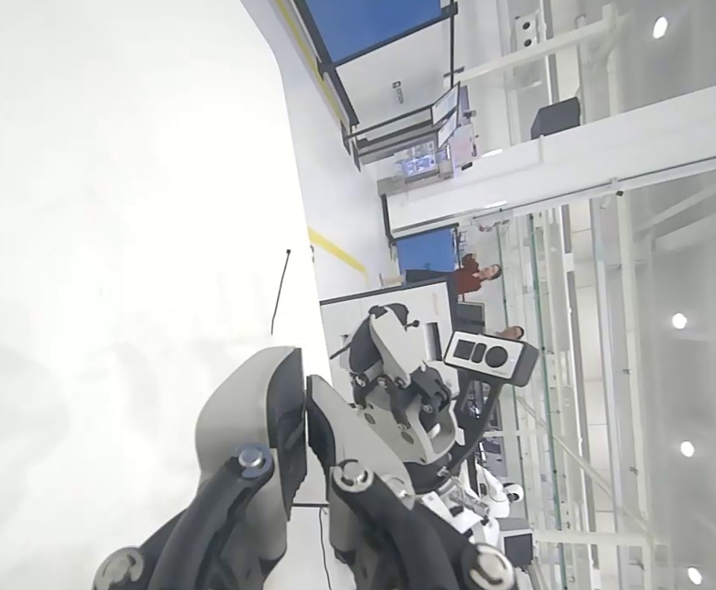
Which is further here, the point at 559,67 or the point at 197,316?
the point at 559,67

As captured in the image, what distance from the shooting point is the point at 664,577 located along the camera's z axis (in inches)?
144.52

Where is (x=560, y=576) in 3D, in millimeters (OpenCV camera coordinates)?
(2396, 3283, 4180)

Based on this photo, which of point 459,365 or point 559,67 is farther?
point 559,67

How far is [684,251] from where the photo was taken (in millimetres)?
3828

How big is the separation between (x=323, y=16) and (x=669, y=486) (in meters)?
4.88

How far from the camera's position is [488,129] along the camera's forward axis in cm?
497.1

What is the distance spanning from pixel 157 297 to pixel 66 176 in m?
0.09

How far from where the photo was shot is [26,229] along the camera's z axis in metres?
0.19

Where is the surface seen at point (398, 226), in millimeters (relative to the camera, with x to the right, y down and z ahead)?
(416, -705, 4429)

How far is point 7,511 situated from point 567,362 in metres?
5.19

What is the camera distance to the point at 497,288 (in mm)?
4942

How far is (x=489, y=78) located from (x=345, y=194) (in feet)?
8.82

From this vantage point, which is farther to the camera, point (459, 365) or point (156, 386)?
point (459, 365)

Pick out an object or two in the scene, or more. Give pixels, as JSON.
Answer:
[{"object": "strip", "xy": [309, 504]}]

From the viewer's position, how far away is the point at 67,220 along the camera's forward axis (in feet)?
0.70

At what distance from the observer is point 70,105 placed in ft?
0.78

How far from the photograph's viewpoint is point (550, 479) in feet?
14.89
